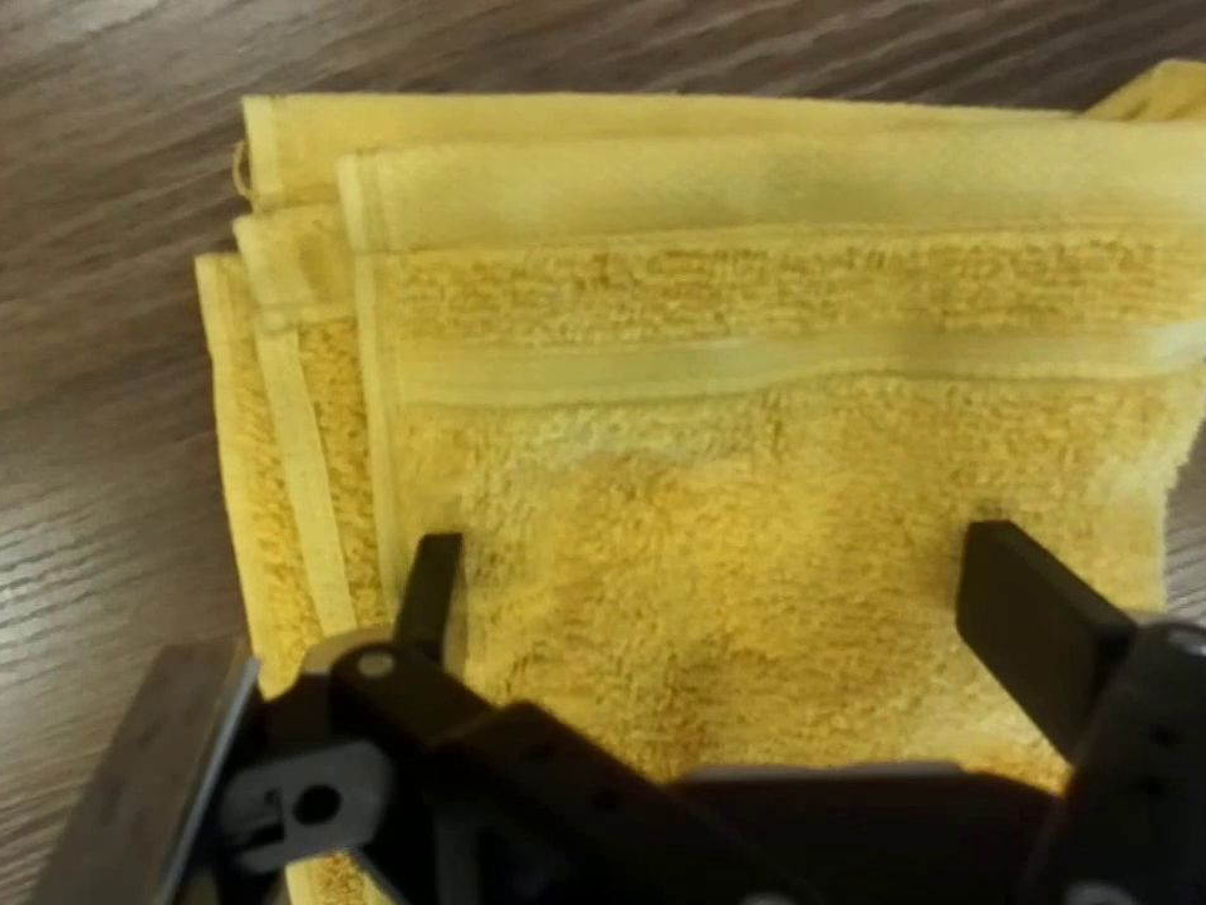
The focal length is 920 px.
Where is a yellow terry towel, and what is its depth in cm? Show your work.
Pixel: (682, 341)
Edges: (222, 457), (1201, 419)
Apparent size = sqrt((1201 - 222)^2 + (457 - 419)^2) = 980 px
Actual size ≈ 16.4 cm
Distance from the camera = focal length * actual size / apparent size = 920 * 16.4 / 980 = 15.4 cm
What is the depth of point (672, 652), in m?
0.16
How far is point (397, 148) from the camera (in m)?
0.14
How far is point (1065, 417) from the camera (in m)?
0.15
